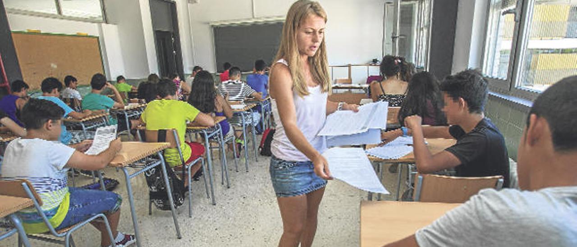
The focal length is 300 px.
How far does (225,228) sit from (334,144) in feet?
5.01

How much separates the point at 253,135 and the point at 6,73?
3974 millimetres

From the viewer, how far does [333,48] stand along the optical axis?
8.00 metres

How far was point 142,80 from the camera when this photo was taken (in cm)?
728

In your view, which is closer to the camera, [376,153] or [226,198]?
[376,153]

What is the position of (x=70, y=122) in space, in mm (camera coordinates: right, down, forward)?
(-2712, -8, 3771)

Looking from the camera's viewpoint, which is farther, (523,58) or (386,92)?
(386,92)

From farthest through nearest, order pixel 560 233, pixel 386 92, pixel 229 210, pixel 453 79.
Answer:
pixel 386 92
pixel 229 210
pixel 453 79
pixel 560 233

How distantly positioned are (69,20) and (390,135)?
21.6 feet

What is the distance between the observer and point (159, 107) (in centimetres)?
251

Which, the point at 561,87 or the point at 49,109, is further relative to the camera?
the point at 49,109

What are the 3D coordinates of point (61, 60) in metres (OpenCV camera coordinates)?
(-4.23, -1.17, 5.64)

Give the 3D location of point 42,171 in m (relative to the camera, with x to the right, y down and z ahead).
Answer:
(-1.28, 0.25, 1.57)

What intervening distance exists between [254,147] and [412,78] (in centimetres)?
215

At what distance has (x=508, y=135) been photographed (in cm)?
221

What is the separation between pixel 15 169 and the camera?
1556 millimetres

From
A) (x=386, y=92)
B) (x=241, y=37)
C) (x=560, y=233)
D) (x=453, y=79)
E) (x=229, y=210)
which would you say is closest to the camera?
(x=560, y=233)

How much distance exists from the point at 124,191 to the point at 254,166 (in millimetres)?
1420

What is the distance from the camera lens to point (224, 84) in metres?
4.61

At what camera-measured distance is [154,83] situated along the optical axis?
373cm

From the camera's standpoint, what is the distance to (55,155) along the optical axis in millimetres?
1589

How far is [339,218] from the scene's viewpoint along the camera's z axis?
2.42 metres

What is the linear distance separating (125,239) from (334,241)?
1.48m
